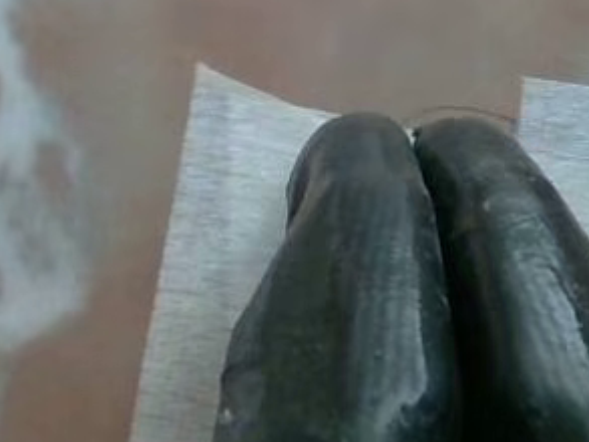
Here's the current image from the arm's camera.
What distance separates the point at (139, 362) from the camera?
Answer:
12.1 centimetres
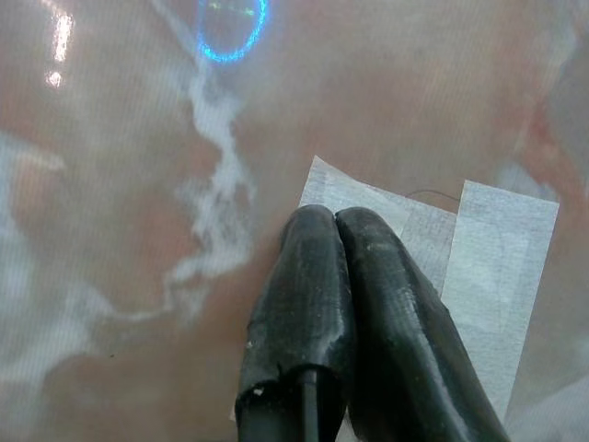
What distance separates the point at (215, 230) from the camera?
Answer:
11.2 centimetres
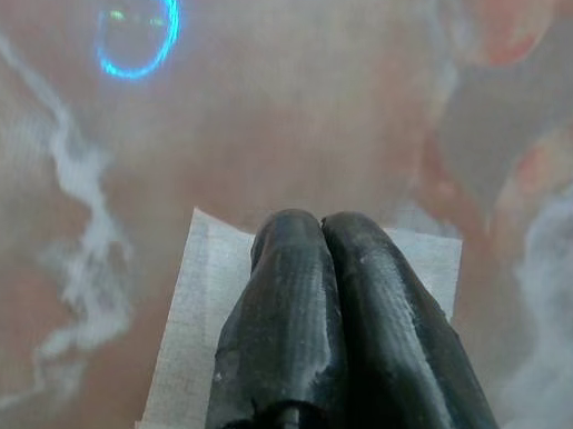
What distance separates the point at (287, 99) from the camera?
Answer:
13.0 centimetres
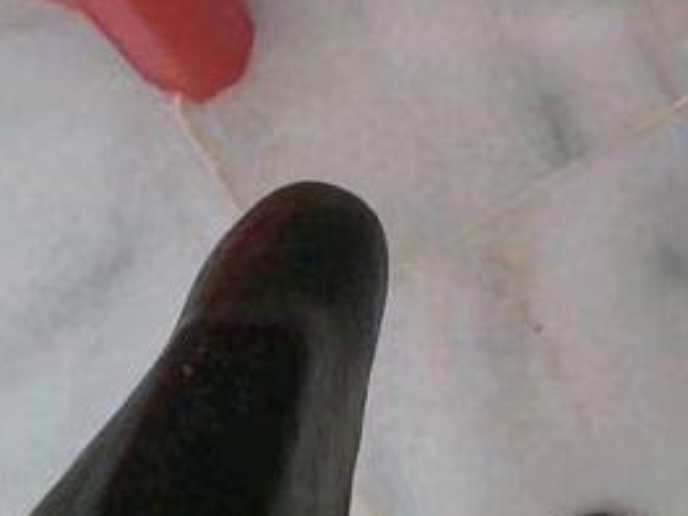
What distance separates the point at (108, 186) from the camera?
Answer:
72.2 centimetres
